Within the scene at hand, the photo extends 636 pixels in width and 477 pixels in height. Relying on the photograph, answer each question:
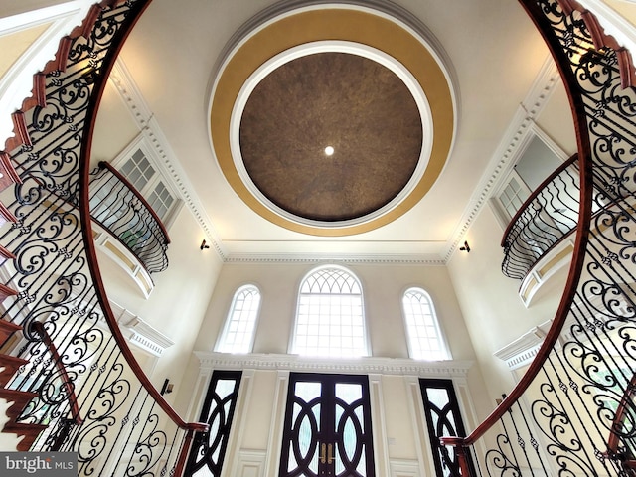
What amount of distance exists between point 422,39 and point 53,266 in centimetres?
492

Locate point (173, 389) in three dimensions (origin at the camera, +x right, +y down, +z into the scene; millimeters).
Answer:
(-2434, 2534, 4531)

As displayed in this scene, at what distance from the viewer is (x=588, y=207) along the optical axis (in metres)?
1.81

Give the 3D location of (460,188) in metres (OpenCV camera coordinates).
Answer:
(2.56, -0.90, 4.84)

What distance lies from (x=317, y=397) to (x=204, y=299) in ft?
9.74

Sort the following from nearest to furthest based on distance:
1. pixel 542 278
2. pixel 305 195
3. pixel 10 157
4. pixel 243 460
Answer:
pixel 10 157
pixel 542 278
pixel 243 460
pixel 305 195

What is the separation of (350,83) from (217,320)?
16.5 ft

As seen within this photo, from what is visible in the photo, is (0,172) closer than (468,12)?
Yes

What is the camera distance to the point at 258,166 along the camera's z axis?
4.84 m

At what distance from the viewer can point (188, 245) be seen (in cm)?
510

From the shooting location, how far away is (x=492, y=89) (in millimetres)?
3607

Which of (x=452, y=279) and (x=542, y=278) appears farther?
(x=452, y=279)

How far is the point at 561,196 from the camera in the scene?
3.46 m

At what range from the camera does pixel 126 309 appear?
3.51m

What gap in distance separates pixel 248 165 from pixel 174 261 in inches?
83.1

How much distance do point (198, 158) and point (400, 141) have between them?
341 cm

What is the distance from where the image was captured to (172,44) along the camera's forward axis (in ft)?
11.1

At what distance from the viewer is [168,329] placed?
173 inches

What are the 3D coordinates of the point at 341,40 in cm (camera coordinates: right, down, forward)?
(30, -259, 351)

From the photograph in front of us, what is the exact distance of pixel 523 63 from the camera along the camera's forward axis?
3.29 meters

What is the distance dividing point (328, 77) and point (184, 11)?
188 centimetres

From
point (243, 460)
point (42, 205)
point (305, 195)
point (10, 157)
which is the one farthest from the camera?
point (305, 195)

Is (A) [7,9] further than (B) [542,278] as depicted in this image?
No
